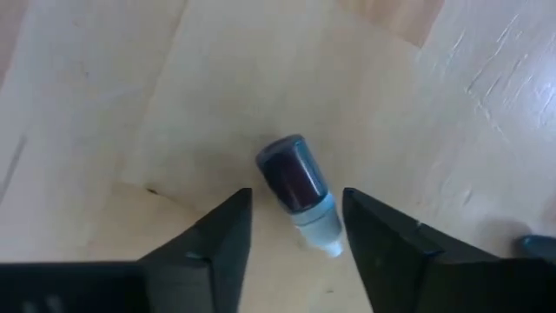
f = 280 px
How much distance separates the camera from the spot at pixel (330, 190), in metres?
0.111 m.

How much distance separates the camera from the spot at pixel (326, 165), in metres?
0.109 m.

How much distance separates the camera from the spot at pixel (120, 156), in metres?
0.100 m.

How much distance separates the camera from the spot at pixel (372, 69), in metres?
0.106 m.

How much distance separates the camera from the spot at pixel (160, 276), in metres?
0.038 m.

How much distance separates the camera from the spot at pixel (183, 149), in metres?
0.102 m.

